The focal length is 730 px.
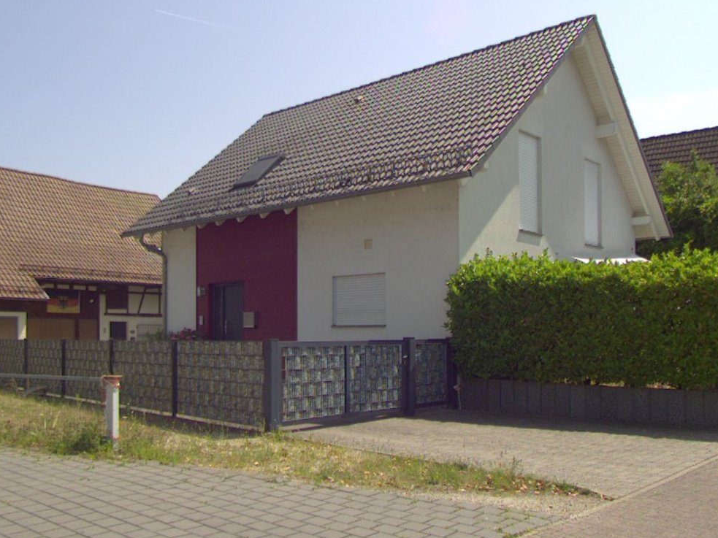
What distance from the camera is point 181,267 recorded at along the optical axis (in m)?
19.8

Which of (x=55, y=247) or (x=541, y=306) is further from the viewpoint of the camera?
(x=55, y=247)

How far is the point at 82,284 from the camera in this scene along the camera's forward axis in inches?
1150

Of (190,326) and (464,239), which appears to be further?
(190,326)

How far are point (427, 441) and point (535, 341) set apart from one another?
4084mm

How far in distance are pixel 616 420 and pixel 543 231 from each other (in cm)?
595

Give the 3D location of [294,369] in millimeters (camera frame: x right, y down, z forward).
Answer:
(-957, 1432, 10659)

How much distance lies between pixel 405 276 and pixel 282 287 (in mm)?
3467

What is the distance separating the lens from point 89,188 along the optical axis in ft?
112

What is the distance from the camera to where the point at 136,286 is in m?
31.6

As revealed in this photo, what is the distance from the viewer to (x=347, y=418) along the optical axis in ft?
39.7

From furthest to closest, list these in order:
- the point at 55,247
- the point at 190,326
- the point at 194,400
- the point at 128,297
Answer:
the point at 128,297
the point at 55,247
the point at 190,326
the point at 194,400

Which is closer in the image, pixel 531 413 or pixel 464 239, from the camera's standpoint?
pixel 531 413

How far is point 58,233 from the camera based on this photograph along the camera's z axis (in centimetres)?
2965

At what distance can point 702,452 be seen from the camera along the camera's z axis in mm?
8739

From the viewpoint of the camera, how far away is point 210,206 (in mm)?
18430

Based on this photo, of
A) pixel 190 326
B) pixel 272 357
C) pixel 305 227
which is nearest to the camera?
pixel 272 357

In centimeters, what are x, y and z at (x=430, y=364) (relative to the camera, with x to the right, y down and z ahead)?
(128, 169, 1340)

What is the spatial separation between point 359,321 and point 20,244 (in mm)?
17570

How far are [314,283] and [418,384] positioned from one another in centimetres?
456

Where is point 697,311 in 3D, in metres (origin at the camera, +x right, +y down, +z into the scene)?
(5.02, 0.63, 11.52)

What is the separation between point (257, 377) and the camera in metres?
10.4

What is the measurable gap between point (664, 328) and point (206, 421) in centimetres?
718
